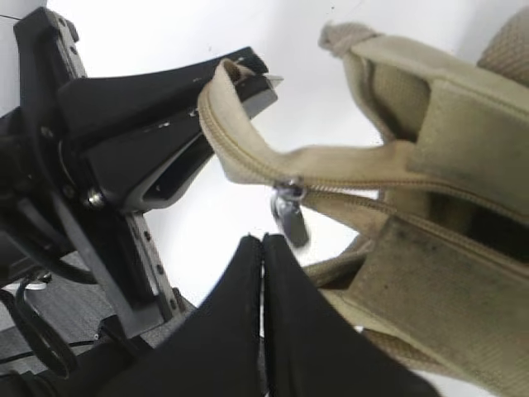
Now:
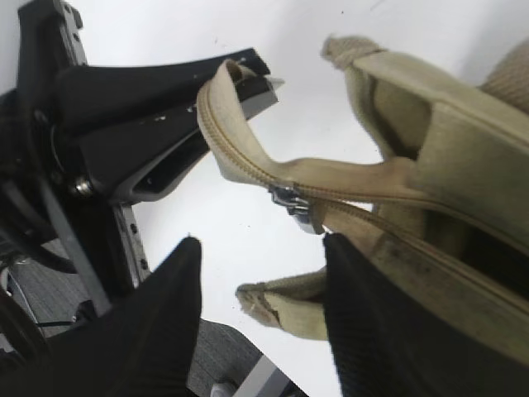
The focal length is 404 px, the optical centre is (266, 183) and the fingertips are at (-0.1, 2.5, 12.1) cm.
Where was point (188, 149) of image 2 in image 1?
[193, 153]
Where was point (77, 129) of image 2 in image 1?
[84, 142]
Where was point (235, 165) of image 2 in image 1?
[240, 164]
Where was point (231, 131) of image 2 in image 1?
[233, 130]
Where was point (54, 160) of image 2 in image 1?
[64, 174]
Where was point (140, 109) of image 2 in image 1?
[144, 119]
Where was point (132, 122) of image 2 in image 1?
[138, 131]
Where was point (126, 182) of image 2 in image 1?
[135, 191]
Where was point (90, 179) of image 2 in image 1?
[101, 190]
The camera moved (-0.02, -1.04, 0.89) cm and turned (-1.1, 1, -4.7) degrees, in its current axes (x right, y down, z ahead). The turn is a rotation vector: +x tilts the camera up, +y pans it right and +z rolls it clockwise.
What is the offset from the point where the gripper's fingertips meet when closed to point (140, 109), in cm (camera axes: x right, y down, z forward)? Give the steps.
In image 1: (144, 119)
Lens distortion: small
Corrected for the turn = (144, 119) rotated by (1.1, -1, 4.7) degrees = (142, 100)
Parallax in y = 100 - 109 = -9 px, too small to triangulate
Depth ≈ 15.3 cm
Right of the camera = (x - centre x) × depth / focal length = (140 - 266) × 15.3 / 404 = -4.8 cm
Down from the camera = (y - centre y) × depth / focal length = (109 - 183) × 15.3 / 404 = -2.8 cm
From the fingertips = (right, down, depth) - fingertips = (-4.8, -2.8, 15.3) - (-0.1, 2.5, 12.1) = (-4.7, -5.3, 3.2) cm
If I closed now, would that point be between the fingertips? no
